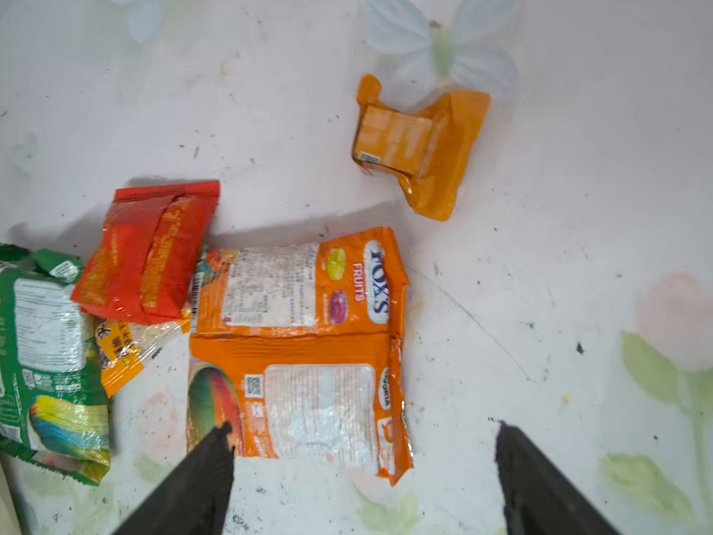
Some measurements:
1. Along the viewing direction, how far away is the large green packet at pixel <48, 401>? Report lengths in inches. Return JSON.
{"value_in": 10.1}
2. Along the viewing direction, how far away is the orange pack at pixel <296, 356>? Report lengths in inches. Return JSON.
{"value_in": 8.0}
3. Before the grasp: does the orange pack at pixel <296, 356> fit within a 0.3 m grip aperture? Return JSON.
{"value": true}
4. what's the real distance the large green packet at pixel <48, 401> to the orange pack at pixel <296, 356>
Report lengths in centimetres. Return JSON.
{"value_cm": 19.9}
